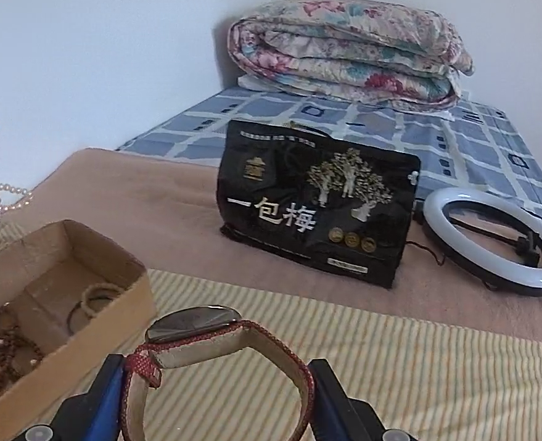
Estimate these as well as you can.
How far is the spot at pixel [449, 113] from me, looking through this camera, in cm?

Around 110.7 cm.

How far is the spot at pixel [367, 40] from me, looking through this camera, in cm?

Around 99.6 cm.

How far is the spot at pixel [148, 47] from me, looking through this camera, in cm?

Around 83.5 cm.

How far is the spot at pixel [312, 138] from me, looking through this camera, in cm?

Around 41.2 cm.

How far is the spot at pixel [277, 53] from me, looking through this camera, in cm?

Around 109.8 cm.

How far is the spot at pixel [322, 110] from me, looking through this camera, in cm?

Around 101.8 cm.

